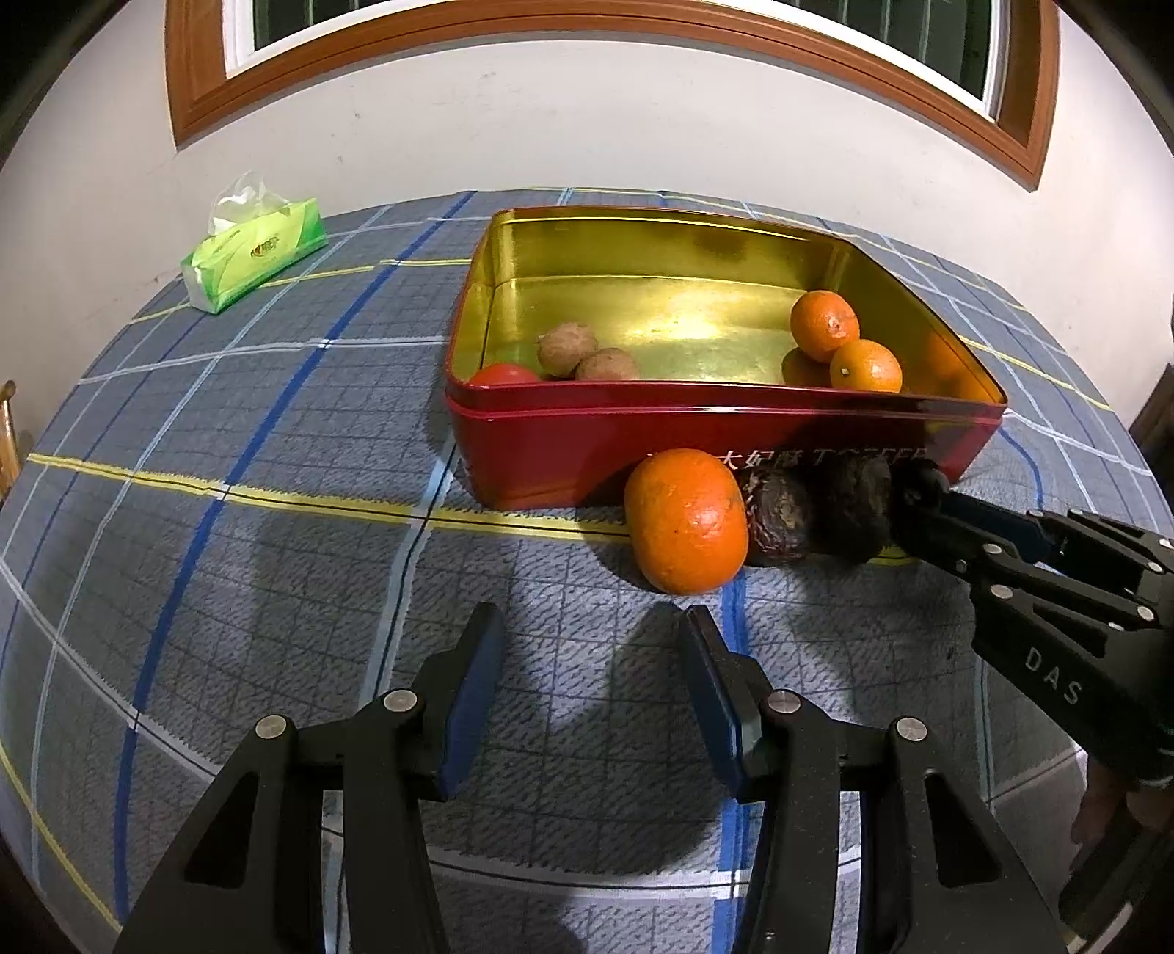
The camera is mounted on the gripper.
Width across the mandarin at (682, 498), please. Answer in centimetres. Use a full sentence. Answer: The mandarin at (682, 498) is roughly 3.1 centimetres across.
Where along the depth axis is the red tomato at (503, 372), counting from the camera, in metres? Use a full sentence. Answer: Along the camera's viewing axis, the red tomato at (503, 372) is 0.150 metres out.
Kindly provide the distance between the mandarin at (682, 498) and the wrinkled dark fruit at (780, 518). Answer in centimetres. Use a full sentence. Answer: A string stretched from the mandarin at (682, 498) to the wrinkled dark fruit at (780, 518) would measure 3.9 centimetres.
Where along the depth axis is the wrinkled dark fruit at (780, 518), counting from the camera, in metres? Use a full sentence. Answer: From where the picture was taken, the wrinkled dark fruit at (780, 518) is about 0.129 metres away.
